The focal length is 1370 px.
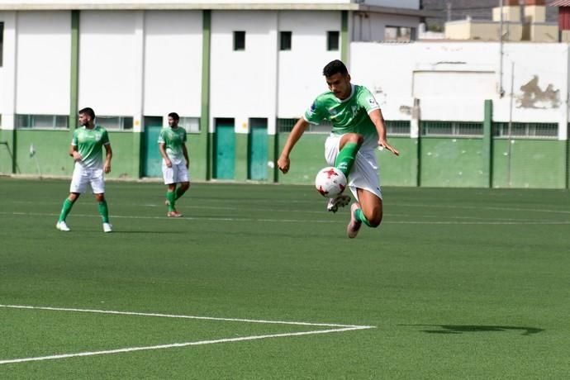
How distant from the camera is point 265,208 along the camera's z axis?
35906mm

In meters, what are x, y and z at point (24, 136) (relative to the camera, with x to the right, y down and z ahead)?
(-12.46, -2.55, 65.69)

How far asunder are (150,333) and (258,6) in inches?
1942

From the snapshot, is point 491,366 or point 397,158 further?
point 397,158

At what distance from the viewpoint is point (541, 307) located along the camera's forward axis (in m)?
15.1

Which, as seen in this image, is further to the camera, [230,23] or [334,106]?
[230,23]

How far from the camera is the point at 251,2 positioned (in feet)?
201

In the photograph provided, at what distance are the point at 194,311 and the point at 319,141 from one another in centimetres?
4703

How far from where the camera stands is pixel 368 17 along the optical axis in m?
61.8

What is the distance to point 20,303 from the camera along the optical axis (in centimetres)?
1485

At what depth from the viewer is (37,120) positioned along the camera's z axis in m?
65.5

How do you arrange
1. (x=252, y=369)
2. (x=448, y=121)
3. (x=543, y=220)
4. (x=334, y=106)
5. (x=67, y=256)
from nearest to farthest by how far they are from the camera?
(x=252, y=369), (x=334, y=106), (x=67, y=256), (x=543, y=220), (x=448, y=121)

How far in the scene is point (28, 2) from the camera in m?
64.6

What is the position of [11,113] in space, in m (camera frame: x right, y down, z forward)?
(-13.12, -3.66, 65.81)

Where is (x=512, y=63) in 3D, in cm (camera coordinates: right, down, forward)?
(966, -538, 5831)

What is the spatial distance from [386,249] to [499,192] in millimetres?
30438

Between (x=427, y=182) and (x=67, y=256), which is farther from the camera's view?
(x=427, y=182)

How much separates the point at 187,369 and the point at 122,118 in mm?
54165

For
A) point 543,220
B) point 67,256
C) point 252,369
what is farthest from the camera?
point 543,220

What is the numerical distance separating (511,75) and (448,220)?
28.0 meters

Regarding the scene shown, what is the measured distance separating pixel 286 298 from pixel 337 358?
14.6 ft

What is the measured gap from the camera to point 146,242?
77.5ft

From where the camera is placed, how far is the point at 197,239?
967 inches
